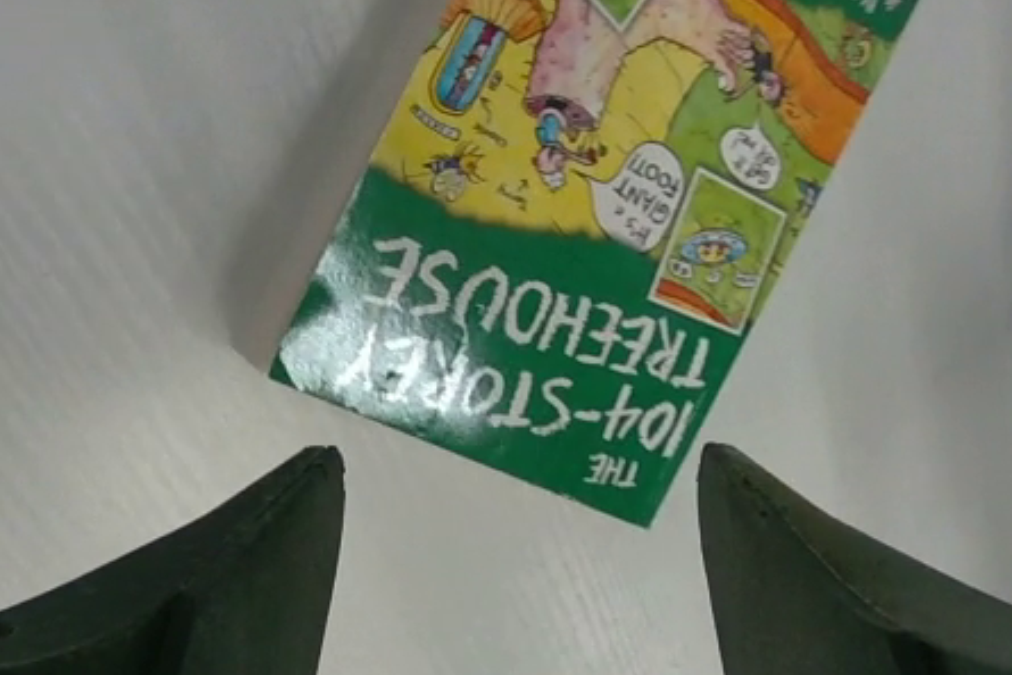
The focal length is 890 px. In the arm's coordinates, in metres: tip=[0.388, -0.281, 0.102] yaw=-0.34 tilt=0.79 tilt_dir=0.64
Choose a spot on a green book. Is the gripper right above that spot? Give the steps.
Green book: at (644, 80)
Spot straight below the gripper: (382, 379)
Offset right in the picture ≈ 0.072 m
Offset up in the picture ≈ 0.068 m
Picture right, in the arm's axes = (cos(yaw), sin(yaw)) = (cos(-0.34), sin(-0.34)) = (0.943, -0.333)
Picture up, in the arm's axes = (-sin(yaw), cos(yaw)) = (0.333, 0.943)
Move = offset right × picture right + offset up × picture up = 0.072 × (0.943, -0.333) + 0.068 × (0.333, 0.943) = (0.091, 0.040) m
Target = tip + move = (0.388, -0.281) + (0.091, 0.040) = (0.479, -0.241) m
Distance to move = √(0.091² + 0.040²) = 0.099 m
Lined up (within 0.02 m)? 0.099 ≥ 0.02, so no
